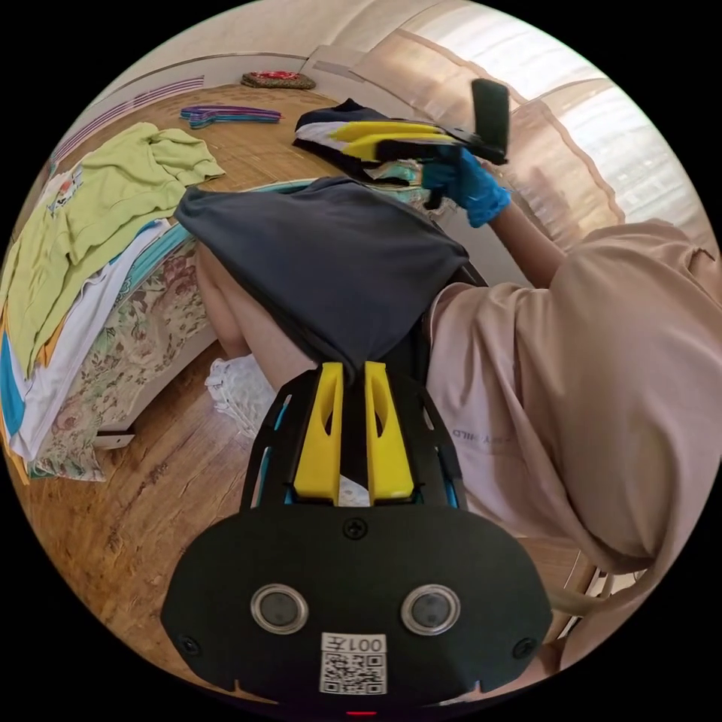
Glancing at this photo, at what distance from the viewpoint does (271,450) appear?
7.1 centimetres

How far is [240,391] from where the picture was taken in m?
0.28

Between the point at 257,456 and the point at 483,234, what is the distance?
6.264 ft

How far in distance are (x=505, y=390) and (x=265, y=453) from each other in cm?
17.1

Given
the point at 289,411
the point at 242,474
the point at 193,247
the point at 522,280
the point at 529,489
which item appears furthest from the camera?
the point at 522,280

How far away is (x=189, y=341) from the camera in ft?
1.51

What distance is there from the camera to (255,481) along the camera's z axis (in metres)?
0.06

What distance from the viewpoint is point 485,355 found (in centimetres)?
17.2

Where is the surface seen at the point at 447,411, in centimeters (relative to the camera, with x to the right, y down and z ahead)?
(7.1, 3.9, 17.0)

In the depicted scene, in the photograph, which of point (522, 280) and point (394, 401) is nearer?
point (394, 401)

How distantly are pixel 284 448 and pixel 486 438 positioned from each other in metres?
0.15

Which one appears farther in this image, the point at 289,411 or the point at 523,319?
the point at 523,319

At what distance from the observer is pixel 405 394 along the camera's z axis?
97 millimetres

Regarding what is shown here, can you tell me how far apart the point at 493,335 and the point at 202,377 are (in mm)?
819

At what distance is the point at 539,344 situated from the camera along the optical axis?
0.472 feet

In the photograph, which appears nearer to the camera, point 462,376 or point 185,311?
point 462,376

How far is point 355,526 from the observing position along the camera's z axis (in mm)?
49

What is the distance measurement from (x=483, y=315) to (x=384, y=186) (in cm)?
59.7

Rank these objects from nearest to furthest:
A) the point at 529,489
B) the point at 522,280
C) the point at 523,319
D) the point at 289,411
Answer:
the point at 289,411 < the point at 529,489 < the point at 523,319 < the point at 522,280

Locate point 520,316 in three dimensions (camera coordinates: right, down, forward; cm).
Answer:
(15.0, -4.8, 16.7)

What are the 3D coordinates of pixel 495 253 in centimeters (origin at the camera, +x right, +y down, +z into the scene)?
(105.6, -90.8, 136.9)

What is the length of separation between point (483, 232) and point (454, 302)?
1.67 metres

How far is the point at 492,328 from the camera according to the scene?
0.577ft
